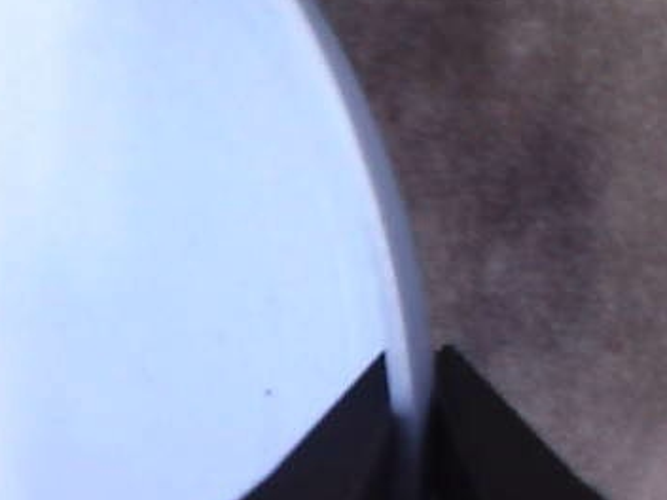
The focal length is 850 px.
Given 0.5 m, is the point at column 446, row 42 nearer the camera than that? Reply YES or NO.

YES

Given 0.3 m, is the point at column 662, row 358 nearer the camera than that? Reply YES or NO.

YES

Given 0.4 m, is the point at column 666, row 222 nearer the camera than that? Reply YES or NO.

YES

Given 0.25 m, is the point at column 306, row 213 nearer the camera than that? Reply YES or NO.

YES

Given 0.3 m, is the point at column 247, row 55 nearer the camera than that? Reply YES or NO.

YES

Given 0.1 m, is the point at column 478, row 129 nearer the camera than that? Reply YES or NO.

NO

